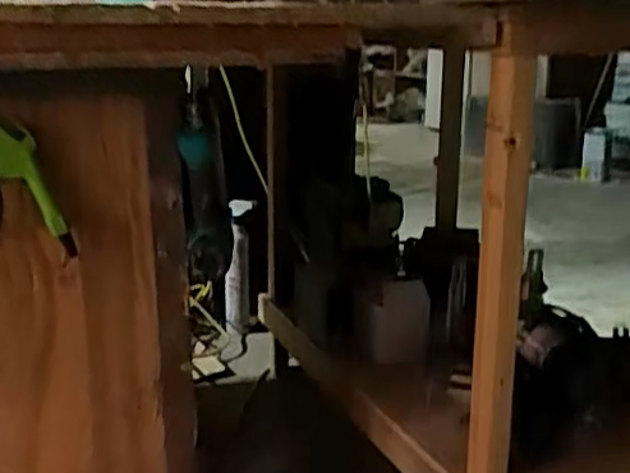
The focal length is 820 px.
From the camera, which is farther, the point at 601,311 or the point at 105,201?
the point at 601,311

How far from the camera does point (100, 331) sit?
105.1cm

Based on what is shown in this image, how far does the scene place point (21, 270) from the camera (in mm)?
967

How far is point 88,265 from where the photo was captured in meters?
1.037

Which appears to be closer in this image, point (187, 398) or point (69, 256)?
point (69, 256)

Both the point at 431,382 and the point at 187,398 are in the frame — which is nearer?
the point at 187,398

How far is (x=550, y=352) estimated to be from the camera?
1.236 metres

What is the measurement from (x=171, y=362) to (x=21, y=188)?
0.303 m

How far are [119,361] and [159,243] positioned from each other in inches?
6.76

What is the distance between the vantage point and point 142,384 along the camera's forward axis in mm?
1064

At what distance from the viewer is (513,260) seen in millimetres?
1019

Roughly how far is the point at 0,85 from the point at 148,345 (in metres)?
0.372

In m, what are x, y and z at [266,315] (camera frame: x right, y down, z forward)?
(-0.113, 0.182, 1.904)

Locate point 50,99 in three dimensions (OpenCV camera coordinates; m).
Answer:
(-0.309, -0.160, 0.950)

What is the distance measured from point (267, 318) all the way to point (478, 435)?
2.659 ft

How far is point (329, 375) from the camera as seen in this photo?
1.544 meters

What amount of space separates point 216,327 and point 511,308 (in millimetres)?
1259

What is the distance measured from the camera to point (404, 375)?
1.367 m

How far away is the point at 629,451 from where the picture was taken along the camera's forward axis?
3.925ft

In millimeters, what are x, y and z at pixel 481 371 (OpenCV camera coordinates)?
(224, 182, 1121)

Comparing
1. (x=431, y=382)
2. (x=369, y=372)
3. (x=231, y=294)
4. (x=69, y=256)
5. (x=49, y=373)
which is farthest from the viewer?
(x=231, y=294)

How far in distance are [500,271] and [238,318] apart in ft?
4.383

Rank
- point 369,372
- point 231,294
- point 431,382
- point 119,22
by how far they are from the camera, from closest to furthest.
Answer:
point 119,22
point 431,382
point 369,372
point 231,294
